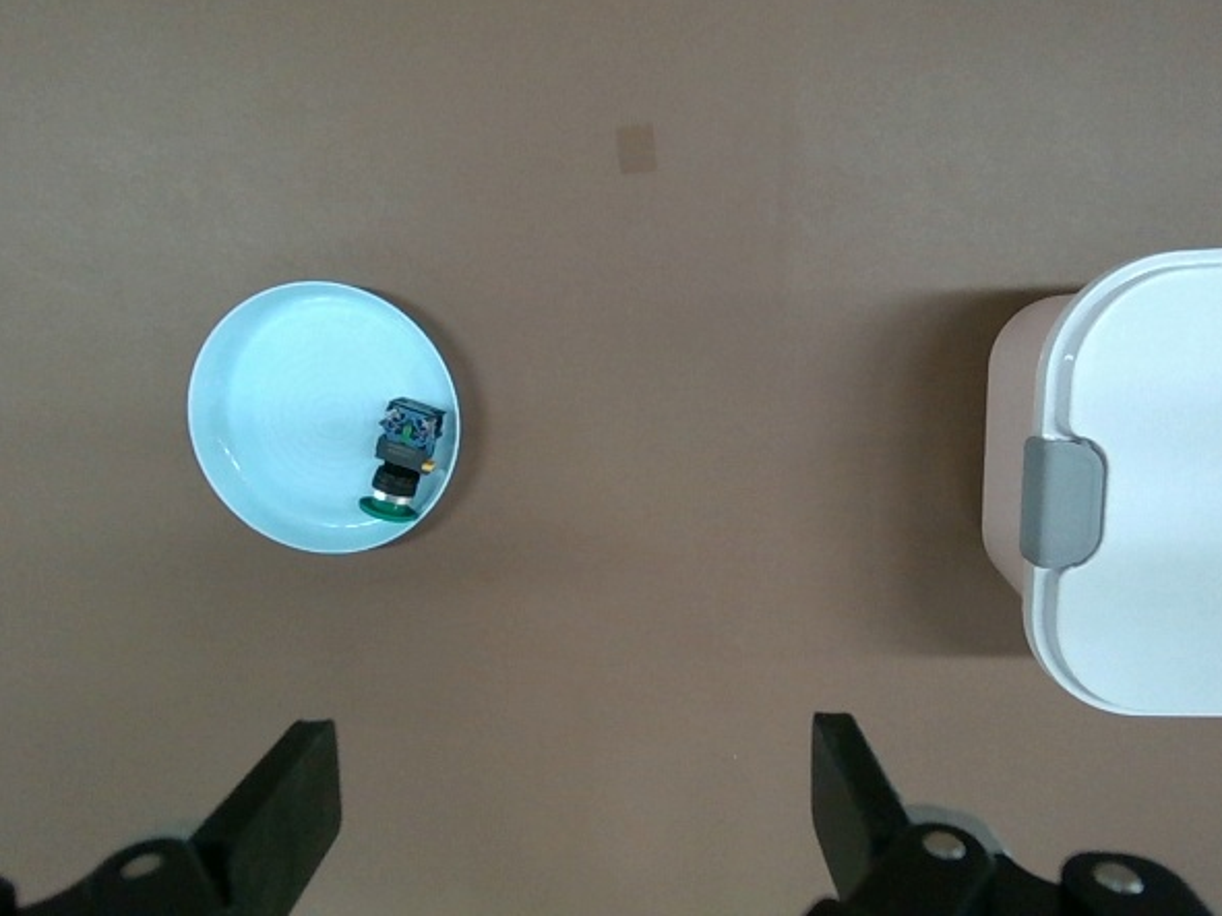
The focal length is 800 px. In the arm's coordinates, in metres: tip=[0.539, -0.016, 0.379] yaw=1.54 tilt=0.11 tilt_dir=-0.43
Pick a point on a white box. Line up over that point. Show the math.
White box: at (1181, 484)
Going straight down, the gripper lands at: (639, 413)
Error right in the image ≈ 0.270 m
Error up in the image ≈ -0.014 m
Image right, in the arm's axes = (cos(yaw), sin(yaw)) = (cos(1.54), sin(1.54)) = (0.031, 1.000)
Image up, in the arm's axes = (-sin(yaw), cos(yaw)) = (-1.000, 0.031)
Move = error right × image right + error up × image up = 0.270 × (0.031, 1.000) + (-0.014) × (-1.000, 0.031) = (0.022, 0.270) m
New position = tip + move = (0.539, -0.016) + (0.022, 0.270) = (0.561, 0.254) m
Distance to move = √(0.022² + 0.270²) = 0.271 m
Already lined up (within 0.02 m)? 0.271 ≥ 0.02, so no
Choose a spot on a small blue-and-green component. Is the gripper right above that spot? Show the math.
Small blue-and-green component: at (404, 460)
Going straight down, the gripper lands at: (639, 413)
Error right in the image ≈ -0.154 m
Error up in the image ≈ -0.024 m
Image right, in the arm's axes = (cos(yaw), sin(yaw)) = (cos(1.54), sin(1.54)) = (0.031, 1.000)
Image up, in the arm's axes = (-sin(yaw), cos(yaw)) = (-1.000, 0.031)
Move = error right × image right + error up × image up = -0.154 × (0.031, 1.000) + (-0.024) × (-1.000, 0.031) = (0.019, -0.155) m
New position = tip + move = (0.539, -0.016) + (0.019, -0.155) = (0.558, -0.171) m
Distance to move = √(0.019² + (-0.155)²) = 0.156 m
Lined up (within 0.02 m)? 0.156 ≥ 0.02, so no
